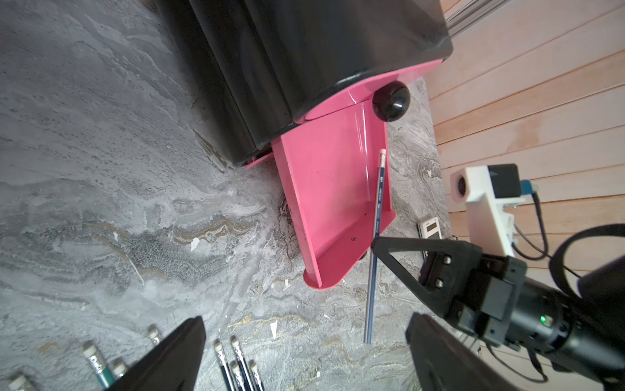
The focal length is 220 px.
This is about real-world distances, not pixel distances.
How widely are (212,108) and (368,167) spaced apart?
0.709 feet

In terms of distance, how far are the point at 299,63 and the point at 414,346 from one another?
151mm

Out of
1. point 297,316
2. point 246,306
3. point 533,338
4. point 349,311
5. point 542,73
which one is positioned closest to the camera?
point 533,338

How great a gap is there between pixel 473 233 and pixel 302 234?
17.1cm

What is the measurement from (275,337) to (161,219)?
0.570 ft

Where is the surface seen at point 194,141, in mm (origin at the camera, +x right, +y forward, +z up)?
(-120, 231, 57)

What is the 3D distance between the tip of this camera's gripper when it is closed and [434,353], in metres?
0.049

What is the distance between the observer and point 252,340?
0.789ft

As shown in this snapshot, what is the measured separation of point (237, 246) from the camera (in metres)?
0.244

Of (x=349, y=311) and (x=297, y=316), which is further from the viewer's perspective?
(x=349, y=311)

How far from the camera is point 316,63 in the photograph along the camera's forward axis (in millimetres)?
128

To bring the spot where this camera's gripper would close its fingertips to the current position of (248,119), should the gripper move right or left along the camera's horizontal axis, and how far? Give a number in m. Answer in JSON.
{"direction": "left", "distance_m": 0.049}

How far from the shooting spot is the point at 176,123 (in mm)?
224

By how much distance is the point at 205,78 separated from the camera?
20.7 centimetres

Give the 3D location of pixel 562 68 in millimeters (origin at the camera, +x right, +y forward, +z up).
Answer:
(525, 448, 252)

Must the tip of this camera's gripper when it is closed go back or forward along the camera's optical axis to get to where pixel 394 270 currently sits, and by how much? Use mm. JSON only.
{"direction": "forward", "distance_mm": 113}

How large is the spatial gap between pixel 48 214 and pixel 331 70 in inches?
8.94

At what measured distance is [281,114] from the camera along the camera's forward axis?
0.165 meters

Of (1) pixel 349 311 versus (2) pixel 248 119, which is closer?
(2) pixel 248 119

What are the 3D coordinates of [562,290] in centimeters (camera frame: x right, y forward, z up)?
(21.8, 18.6, -7.3)

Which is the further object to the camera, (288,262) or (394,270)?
(288,262)

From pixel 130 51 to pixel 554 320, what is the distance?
427 mm

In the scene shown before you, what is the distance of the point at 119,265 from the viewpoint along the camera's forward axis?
18.4 cm

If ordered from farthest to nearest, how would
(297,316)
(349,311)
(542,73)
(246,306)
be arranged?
1. (542,73)
2. (349,311)
3. (297,316)
4. (246,306)

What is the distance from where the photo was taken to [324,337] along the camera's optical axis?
29.7 cm

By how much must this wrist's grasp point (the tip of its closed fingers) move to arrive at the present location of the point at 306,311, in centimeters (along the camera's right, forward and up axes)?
(-0.1, 19.1, -8.8)

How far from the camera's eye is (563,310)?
0.570ft
